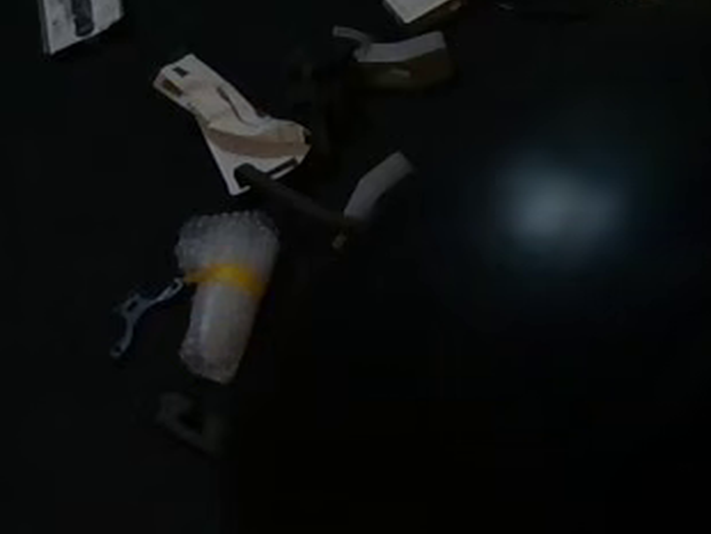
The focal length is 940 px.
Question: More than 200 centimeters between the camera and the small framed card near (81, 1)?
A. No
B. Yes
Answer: A

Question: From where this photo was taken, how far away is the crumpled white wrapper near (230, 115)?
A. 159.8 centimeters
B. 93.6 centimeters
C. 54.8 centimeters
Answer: B

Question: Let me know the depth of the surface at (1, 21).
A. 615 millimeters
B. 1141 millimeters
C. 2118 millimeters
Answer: B

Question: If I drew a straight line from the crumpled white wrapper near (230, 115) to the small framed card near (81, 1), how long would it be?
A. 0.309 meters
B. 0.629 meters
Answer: A

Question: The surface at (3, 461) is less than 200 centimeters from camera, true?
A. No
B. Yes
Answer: B

